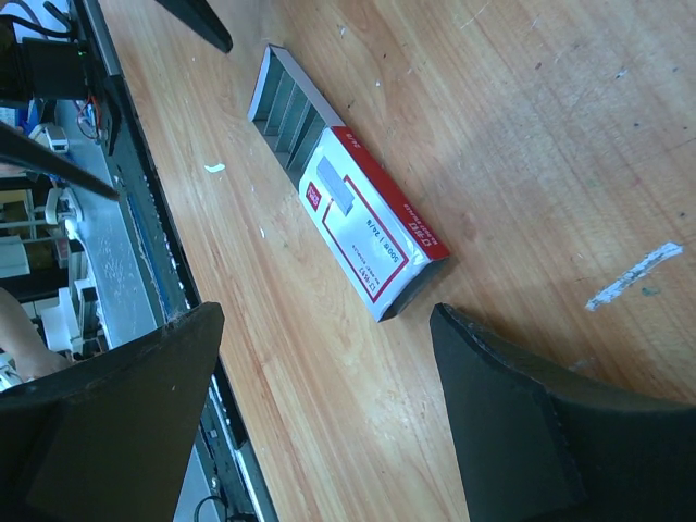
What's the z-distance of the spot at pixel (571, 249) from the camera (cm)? 11.2 centimetres.
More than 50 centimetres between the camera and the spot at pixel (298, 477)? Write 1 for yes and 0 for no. 0
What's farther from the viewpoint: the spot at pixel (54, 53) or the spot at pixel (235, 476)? The spot at pixel (54, 53).
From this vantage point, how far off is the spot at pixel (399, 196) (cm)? 15.4 centimetres.
